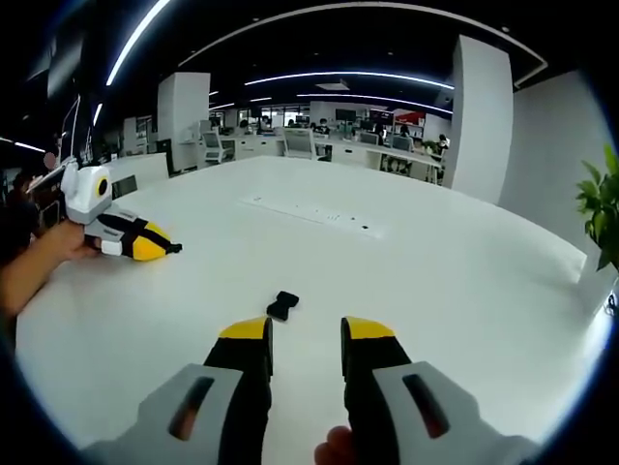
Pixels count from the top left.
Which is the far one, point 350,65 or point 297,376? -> Point 350,65 is farther.
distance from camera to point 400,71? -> That's 2.97 metres.
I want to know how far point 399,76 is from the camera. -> Approximately 3.10 metres.
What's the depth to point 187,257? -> Approximately 0.24 metres.
